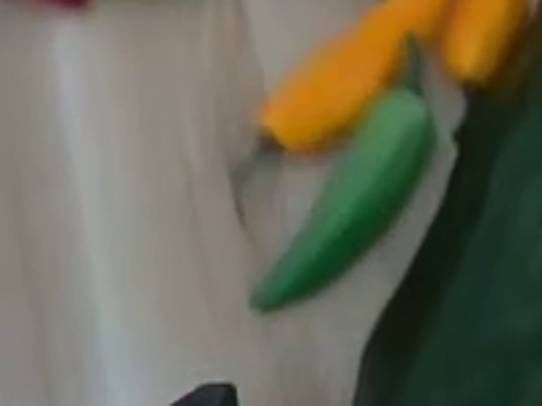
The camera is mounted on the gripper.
Operator: distance camera pixel (219, 94)
Measure in metres. Tell me briefly.
Robot: Measured from the camera, pixel (219, 94) is 0.200 m away.
Operator: What's the depth to the green pepper seen at (537, 224) (metres)? Tell me briefly.
Robot: The green pepper seen at (537, 224) appears at a camera distance of 0.158 m.
Operator: What is the distance between the camera and pixel (385, 382) (metres)? Tell me briefly.
Robot: Measured from the camera, pixel (385, 382) is 0.164 m away.
Operator: What's the range from the camera to pixel (12, 361) (metres)? Tell me briefly.
Robot: From the lens, pixel (12, 361) is about 0.188 m away.
Operator: Range to pixel (20, 222) (metres)? Tell me briefly.
Robot: The estimated depth of pixel (20, 222) from the camera is 0.196 m.
Operator: How far off is pixel (363, 336) from whoever took this picture (metres)? Tell me briefly.
Robot: The distance between the lens and pixel (363, 336) is 0.184 m.
Operator: what is distance of pixel (420, 83) to the camera
Measure in metres. Tell me briefly.
Robot: From the viewpoint of this photo, pixel (420, 83) is 0.192 m away.
Operator: Give me the range from the camera to pixel (243, 249). Measure in metres. Tell me briefly.
Robot: In camera coordinates, pixel (243, 249) has a depth of 0.190 m.
